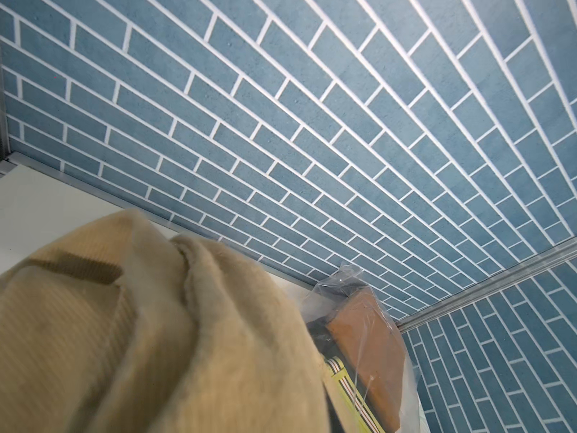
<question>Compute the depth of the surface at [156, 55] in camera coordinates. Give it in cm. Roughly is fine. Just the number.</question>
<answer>36</answer>
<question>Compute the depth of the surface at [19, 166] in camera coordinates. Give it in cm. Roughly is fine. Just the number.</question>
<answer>43</answer>
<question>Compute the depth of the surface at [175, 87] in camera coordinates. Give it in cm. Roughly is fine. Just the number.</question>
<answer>38</answer>
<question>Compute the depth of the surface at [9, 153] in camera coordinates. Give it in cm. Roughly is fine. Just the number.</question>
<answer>43</answer>
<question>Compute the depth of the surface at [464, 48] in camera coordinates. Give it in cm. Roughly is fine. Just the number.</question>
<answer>38</answer>
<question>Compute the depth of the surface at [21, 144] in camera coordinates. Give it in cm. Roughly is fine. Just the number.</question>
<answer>43</answer>
